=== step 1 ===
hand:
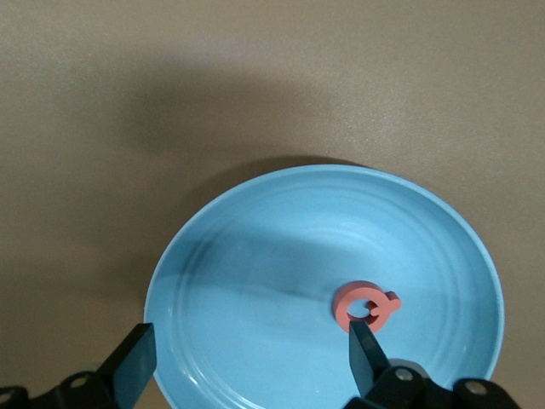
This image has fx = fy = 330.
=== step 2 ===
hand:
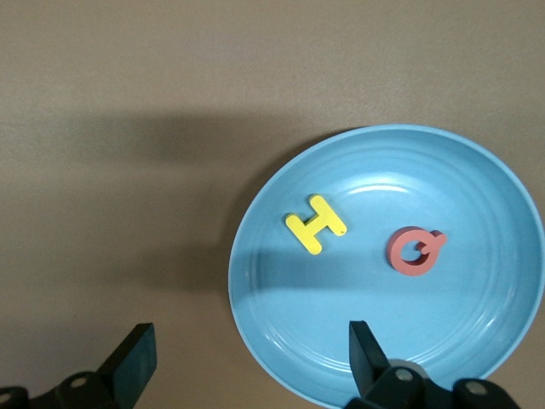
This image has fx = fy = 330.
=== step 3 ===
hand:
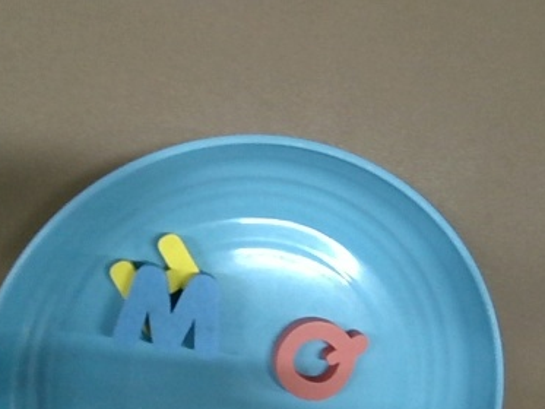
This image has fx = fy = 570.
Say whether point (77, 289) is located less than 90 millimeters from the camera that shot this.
no
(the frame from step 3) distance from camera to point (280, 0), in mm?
226 millimeters
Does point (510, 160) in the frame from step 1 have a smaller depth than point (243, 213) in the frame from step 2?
yes
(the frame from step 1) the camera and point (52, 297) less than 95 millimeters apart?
no
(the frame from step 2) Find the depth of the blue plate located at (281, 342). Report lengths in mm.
233 millimeters
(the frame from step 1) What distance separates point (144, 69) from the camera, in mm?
170 millimeters
